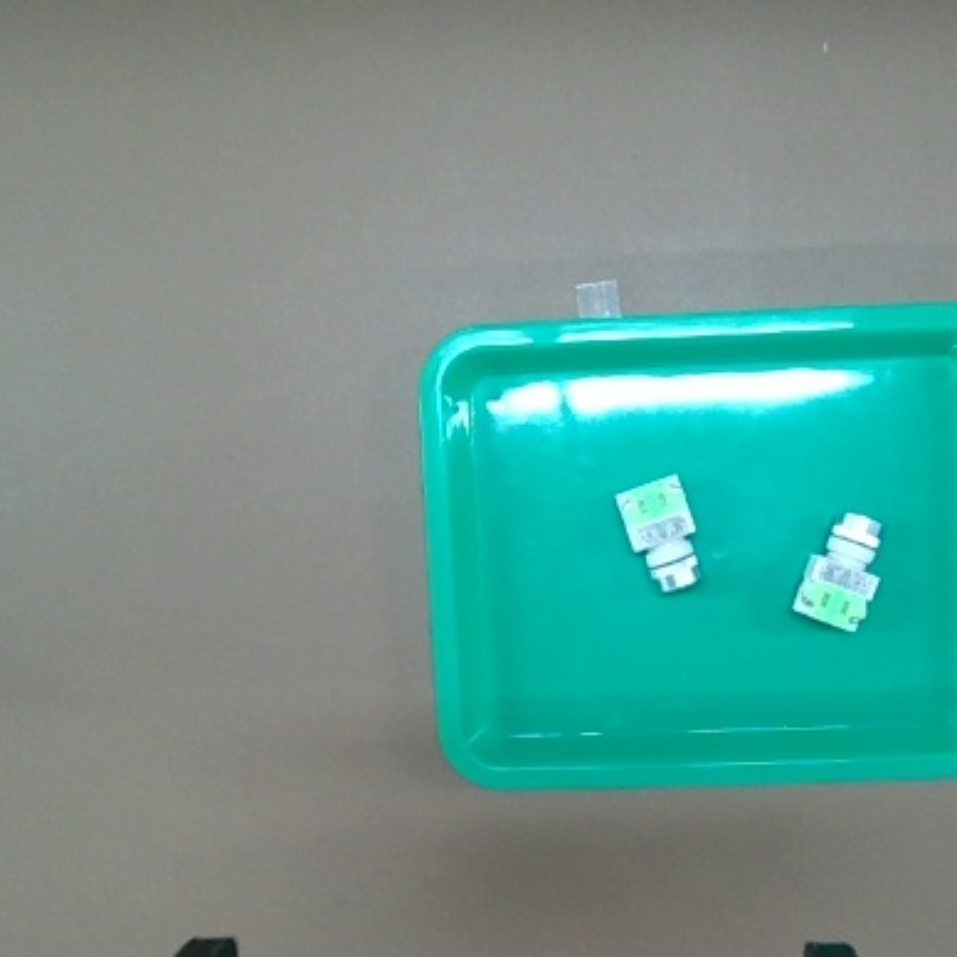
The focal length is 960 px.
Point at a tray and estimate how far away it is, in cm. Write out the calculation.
Pixel: (580, 677)
Edge pixels: (718, 315), (736, 783)
Span in the image = sqrt((736 - 718)^2 + (783 - 315)^2) = 468 px
Physical span ≈ 26.5 cm
Distance = focal length * physical span / span in the image = 960 * 26.5 / 468 = 54.4 cm
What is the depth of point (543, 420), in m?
0.560
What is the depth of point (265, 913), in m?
0.614
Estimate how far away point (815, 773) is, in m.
0.554
